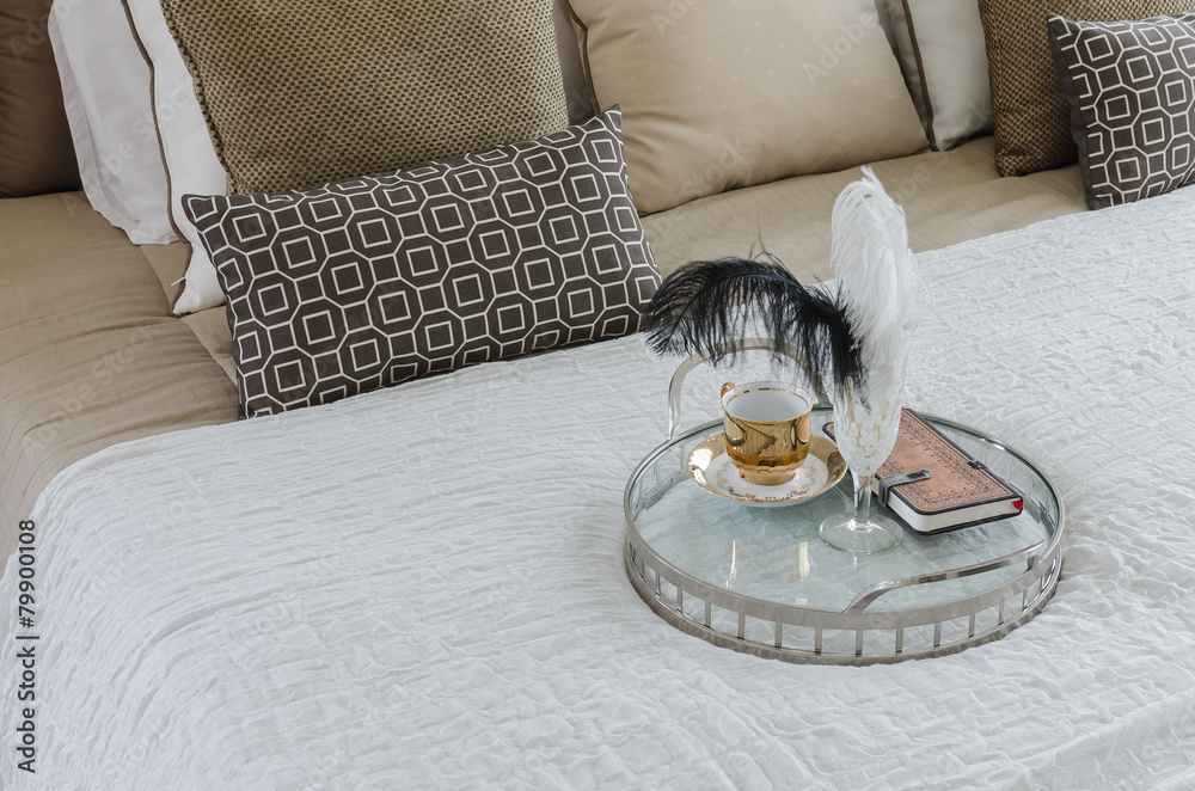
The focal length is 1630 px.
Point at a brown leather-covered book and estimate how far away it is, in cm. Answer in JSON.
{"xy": [944, 483], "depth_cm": 151.9}
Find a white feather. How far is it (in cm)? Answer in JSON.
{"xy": [876, 277], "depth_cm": 135.7}
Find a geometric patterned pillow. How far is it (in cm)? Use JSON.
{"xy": [427, 265], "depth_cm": 183.4}
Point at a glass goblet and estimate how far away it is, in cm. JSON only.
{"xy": [864, 463], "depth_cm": 147.2}
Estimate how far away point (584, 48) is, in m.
2.301
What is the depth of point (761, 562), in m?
1.477
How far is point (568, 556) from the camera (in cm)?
151.7
